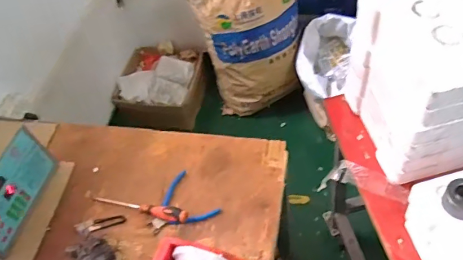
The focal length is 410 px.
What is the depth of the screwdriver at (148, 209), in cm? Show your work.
Opposite edges: (91, 198), (187, 212)
Real size parallel to the image plane: about 20.3 cm
Size in pixels = sqrt((187 - 91)^2 + (212 - 198)^2) = 97 px
Distance from the camera = focal length * real size / size in pixels = 410 * 20.3 / 97 = 85.8 cm
